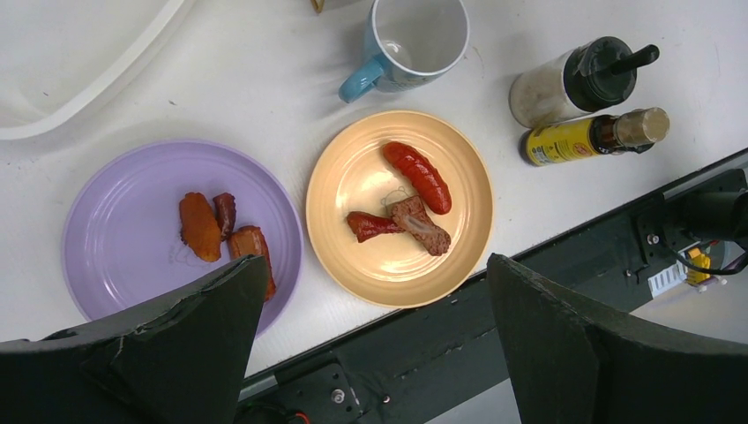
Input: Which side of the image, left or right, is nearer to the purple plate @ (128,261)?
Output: left
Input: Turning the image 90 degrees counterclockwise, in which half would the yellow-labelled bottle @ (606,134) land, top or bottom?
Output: top
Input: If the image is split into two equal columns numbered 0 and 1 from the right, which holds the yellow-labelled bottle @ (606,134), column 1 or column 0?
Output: column 0
